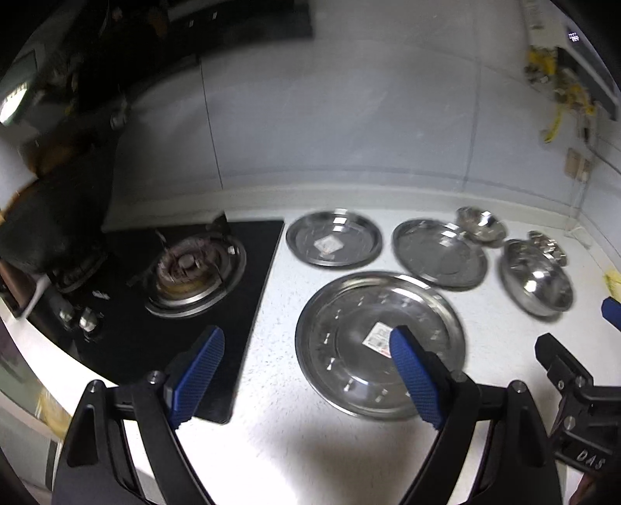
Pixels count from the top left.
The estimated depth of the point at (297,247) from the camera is 40.8 cm.
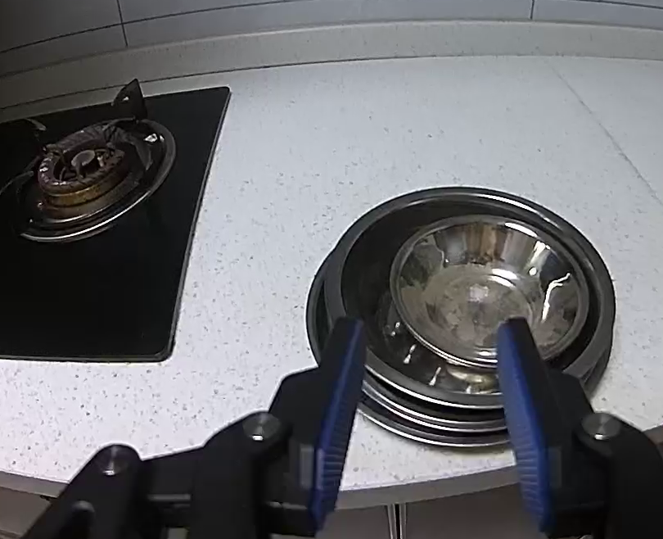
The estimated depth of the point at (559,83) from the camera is 57.3 cm.
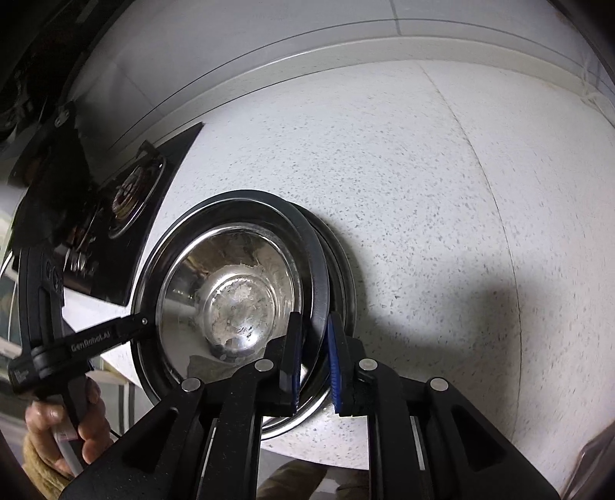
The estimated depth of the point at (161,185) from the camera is 35.1 cm.
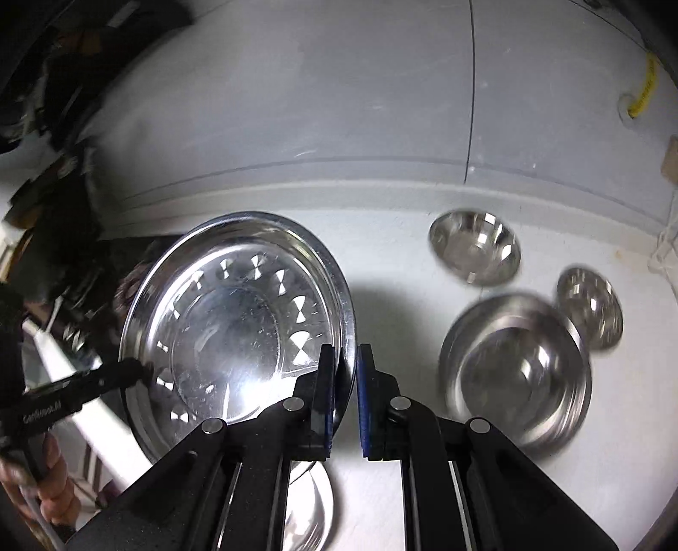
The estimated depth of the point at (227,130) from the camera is 35.8 cm.
